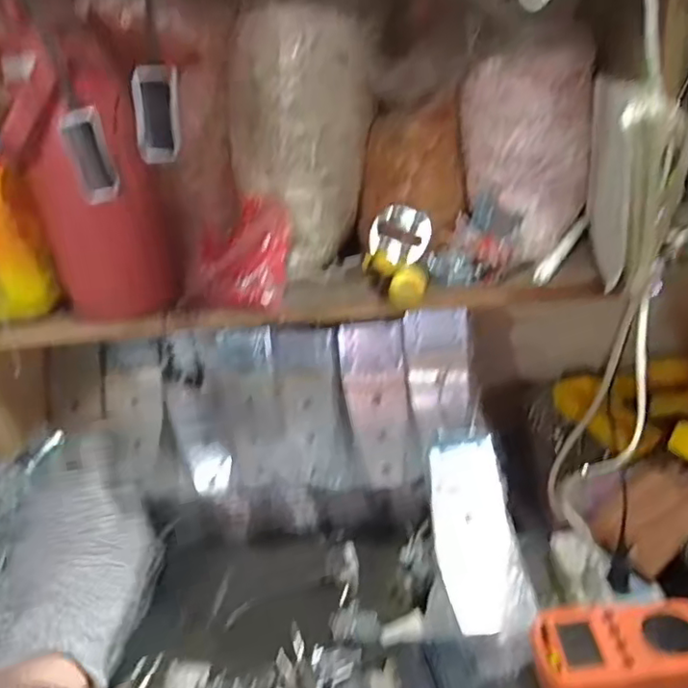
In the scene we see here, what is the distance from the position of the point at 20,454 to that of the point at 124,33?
0.366 meters

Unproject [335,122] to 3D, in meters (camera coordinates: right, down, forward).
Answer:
(-0.006, -0.184, 0.524)

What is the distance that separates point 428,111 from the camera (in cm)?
52.7

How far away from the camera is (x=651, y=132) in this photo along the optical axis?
1.239ft

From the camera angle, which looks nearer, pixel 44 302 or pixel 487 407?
pixel 44 302

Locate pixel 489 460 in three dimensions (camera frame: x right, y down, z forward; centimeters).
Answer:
(12.9, 10.4, 52.4)

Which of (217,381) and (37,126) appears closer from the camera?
(37,126)

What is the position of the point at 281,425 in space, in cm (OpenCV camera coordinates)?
(-6.1, 8.1, 59.2)

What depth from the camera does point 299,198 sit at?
542mm

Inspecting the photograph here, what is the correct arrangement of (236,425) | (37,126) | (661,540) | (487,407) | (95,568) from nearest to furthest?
(95,568), (37,126), (661,540), (236,425), (487,407)

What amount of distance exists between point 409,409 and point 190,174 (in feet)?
0.952

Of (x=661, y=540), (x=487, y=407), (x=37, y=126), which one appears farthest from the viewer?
(x=487, y=407)

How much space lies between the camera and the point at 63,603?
341 millimetres

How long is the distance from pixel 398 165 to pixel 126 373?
0.350 meters

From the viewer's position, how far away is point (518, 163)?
512mm

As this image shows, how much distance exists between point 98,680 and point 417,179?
1.447ft

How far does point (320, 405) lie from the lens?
0.581m

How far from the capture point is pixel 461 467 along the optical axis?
1.735ft

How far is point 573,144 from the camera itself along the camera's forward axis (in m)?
0.503

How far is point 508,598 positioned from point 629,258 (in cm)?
27.7

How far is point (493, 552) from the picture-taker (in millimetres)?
484

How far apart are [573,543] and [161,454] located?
16.59 inches

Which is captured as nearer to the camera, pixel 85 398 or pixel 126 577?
pixel 126 577
